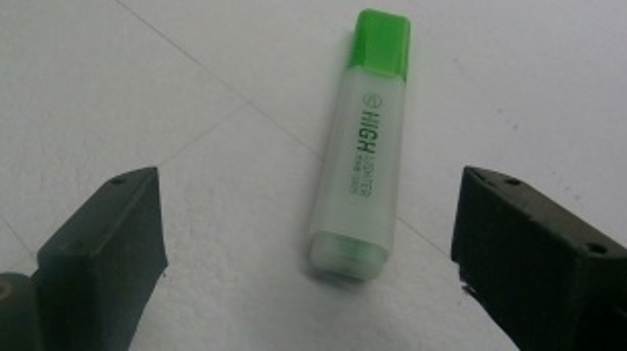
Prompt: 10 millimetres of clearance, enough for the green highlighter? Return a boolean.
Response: False

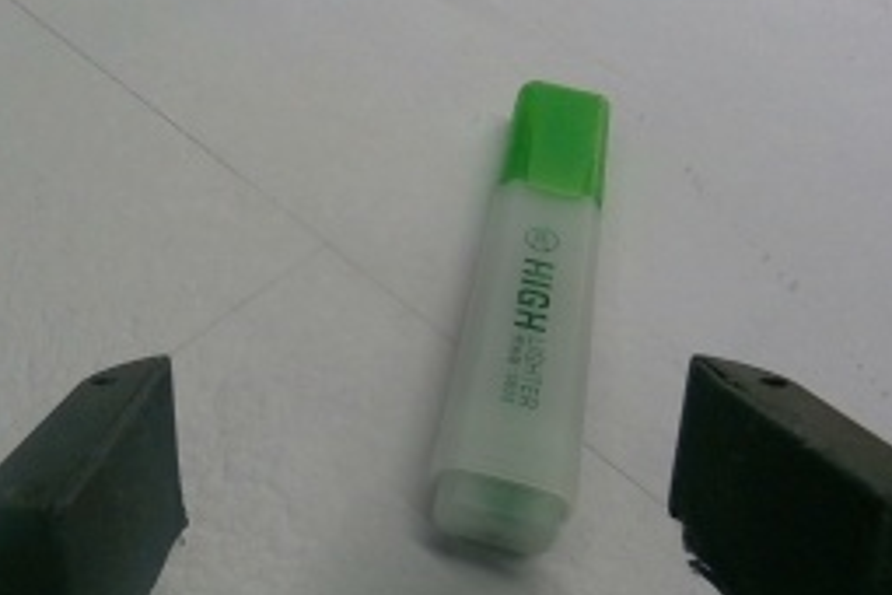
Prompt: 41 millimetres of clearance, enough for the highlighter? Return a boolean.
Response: True

